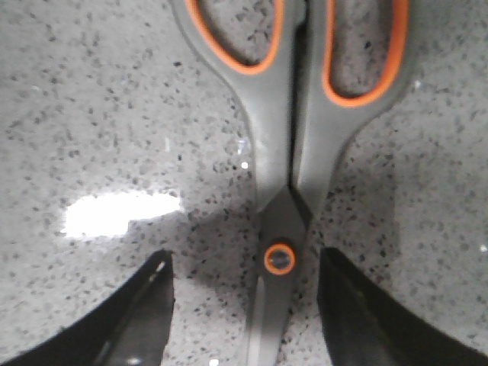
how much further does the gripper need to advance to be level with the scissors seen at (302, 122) approx. 1.7cm
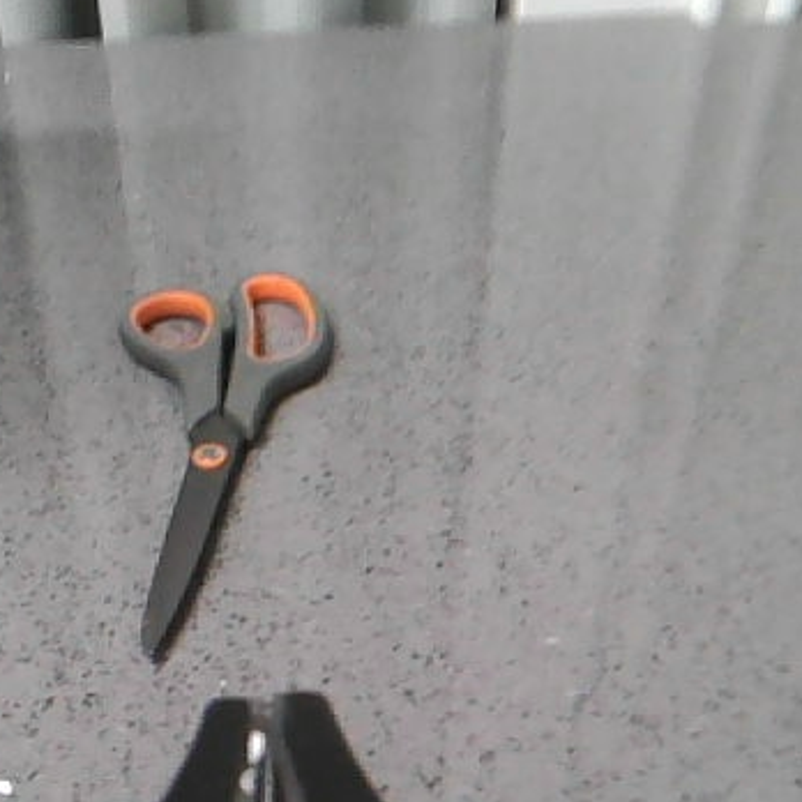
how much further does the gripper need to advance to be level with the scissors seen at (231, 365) approx. 29.3cm
